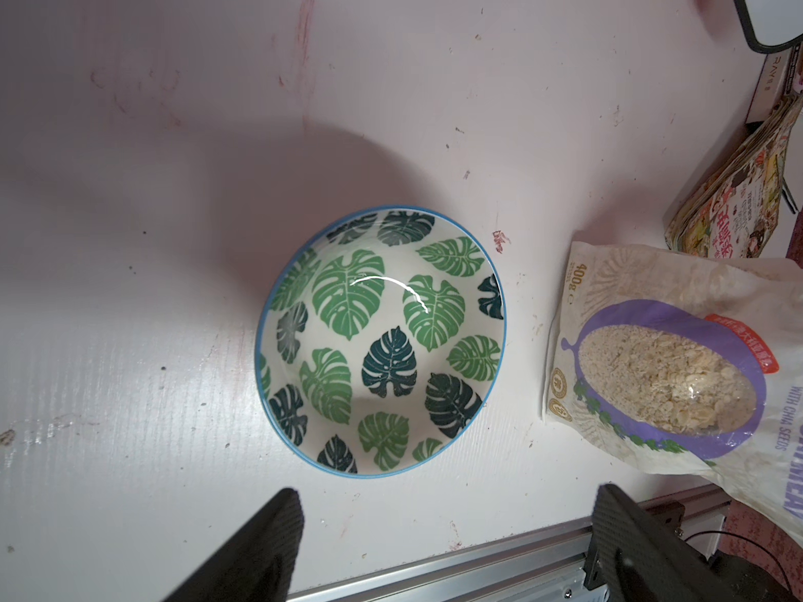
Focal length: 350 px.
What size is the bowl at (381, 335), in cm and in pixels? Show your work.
Physical size ≈ 11.8 cm
Edge pixels: (317, 466), (443, 216)
Size in the image = √((443 − 317)² + (466 − 216)²) = 280 px
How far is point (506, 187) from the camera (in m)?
0.243
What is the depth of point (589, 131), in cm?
27.5
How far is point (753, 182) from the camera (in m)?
0.406
